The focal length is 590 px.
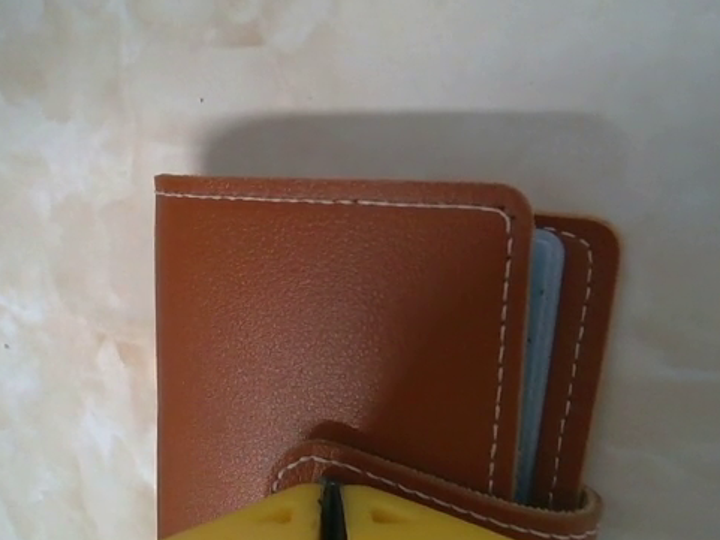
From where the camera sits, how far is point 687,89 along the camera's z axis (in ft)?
0.268

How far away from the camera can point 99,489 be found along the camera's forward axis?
0.148 metres

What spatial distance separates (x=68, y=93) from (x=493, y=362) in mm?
115

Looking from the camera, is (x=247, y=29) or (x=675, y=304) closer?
(x=675, y=304)

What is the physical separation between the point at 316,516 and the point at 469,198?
0.047m

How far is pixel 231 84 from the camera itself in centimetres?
11.4

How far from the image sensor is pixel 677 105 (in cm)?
8.2

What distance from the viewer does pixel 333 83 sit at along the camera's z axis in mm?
105

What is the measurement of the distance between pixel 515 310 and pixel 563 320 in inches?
0.40

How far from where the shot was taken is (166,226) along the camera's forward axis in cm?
10.6

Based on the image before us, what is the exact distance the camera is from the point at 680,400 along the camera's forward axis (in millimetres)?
86

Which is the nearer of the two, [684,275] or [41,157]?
[684,275]

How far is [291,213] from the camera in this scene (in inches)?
3.68

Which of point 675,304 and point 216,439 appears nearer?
point 675,304

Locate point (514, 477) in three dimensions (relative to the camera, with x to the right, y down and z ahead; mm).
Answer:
(22, 30, 84)

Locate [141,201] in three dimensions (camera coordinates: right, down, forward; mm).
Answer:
(-48, -15, 129)

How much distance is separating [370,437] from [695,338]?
4.9cm

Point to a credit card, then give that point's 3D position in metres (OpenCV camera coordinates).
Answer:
[542, 359], at (0.026, 0.013, 0.086)
